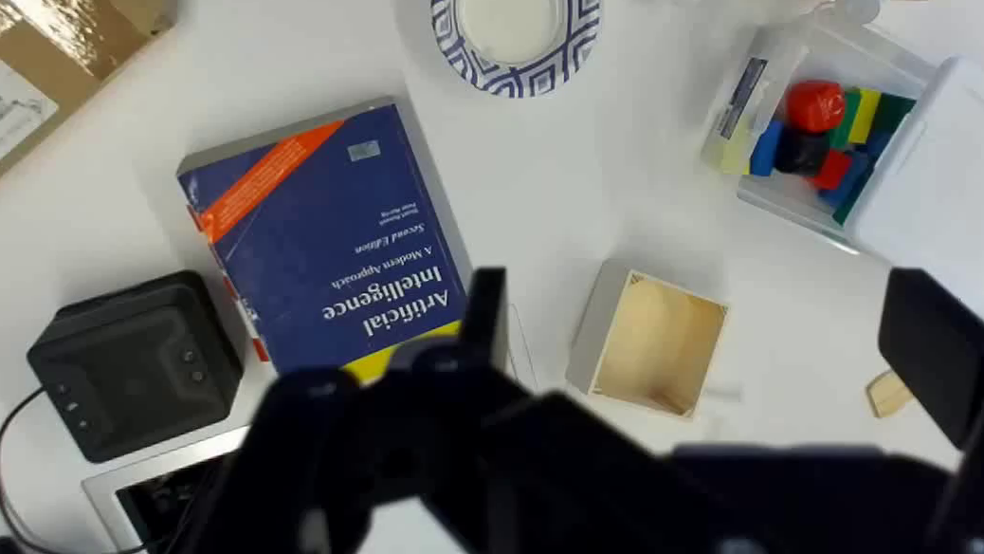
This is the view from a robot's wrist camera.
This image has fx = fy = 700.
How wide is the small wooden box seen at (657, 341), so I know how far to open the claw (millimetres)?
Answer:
I'd say 148 mm.
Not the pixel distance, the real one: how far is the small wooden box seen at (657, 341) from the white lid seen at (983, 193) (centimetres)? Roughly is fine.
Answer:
That's roughly 37 cm.
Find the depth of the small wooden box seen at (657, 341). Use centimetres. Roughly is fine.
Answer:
Its depth is about 80 cm.
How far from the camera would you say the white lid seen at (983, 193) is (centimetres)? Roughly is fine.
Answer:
Approximately 72 cm.
